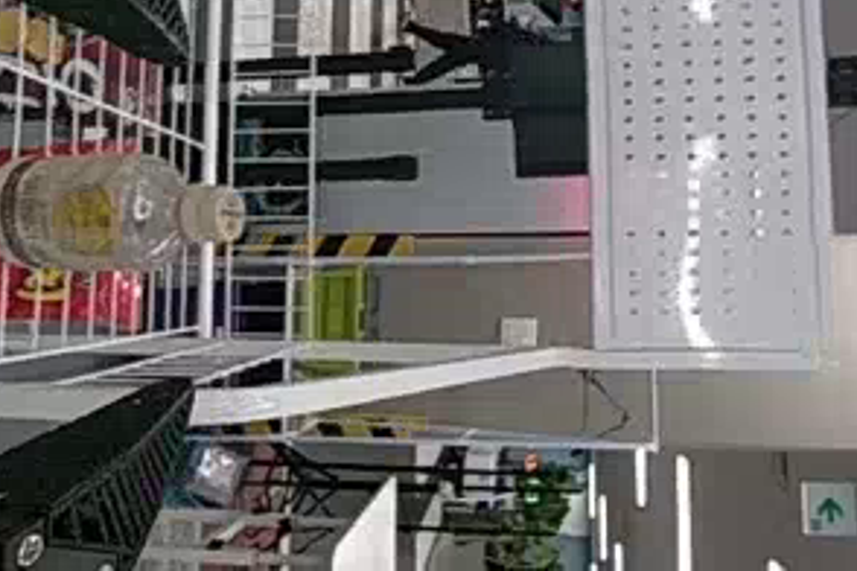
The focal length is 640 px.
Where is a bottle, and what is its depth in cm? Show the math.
Position in the image: (97, 214)
Edge pixels: (113, 155), (113, 269)
Apparent span = 269 - 155 = 114 px
Actual span ≈ 5.8 cm
Distance = focal length · actual span / apparent span = 640 · 5.8 / 114 = 32.6 cm
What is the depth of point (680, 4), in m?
0.541
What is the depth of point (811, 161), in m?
0.513
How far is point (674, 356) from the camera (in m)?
0.511
